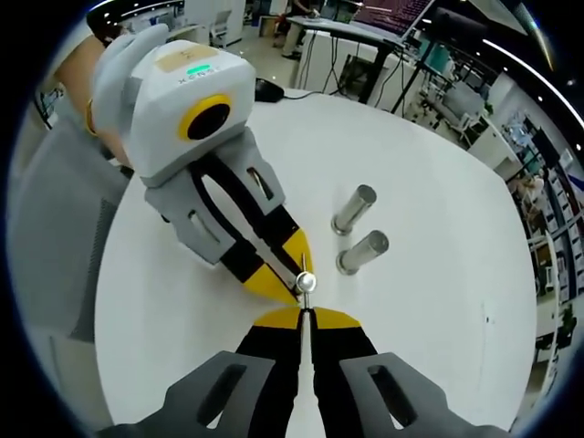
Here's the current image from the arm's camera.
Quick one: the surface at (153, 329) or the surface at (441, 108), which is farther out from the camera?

the surface at (441, 108)

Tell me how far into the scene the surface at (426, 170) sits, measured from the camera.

roughly 30.6 cm

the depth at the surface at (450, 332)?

roughly 17.4 cm

